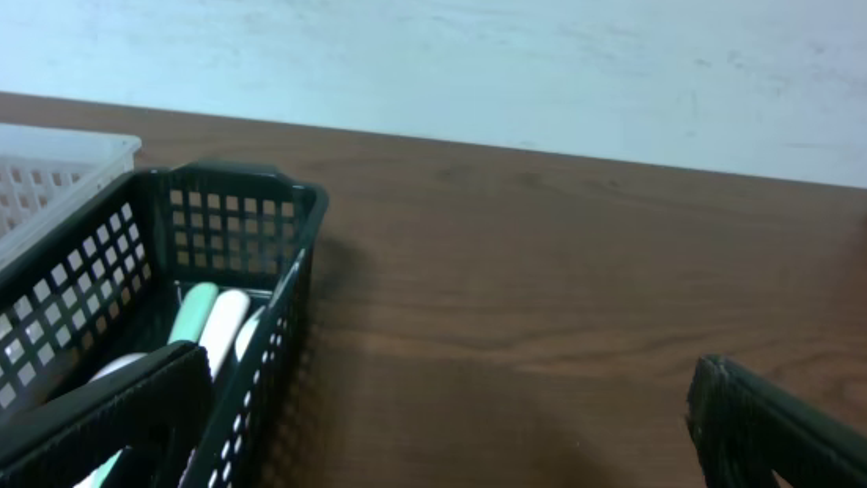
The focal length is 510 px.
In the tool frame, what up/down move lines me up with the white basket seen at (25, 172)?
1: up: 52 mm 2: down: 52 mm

2

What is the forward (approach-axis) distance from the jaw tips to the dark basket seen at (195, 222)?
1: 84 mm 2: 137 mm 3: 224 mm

3

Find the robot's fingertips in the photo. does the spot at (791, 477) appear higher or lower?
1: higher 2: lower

2

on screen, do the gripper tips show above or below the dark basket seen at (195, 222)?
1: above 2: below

2

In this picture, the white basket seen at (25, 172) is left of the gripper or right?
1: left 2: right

1

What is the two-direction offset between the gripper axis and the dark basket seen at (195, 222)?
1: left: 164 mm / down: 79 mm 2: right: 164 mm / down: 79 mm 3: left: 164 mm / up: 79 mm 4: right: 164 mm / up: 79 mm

1

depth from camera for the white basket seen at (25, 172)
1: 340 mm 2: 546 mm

1

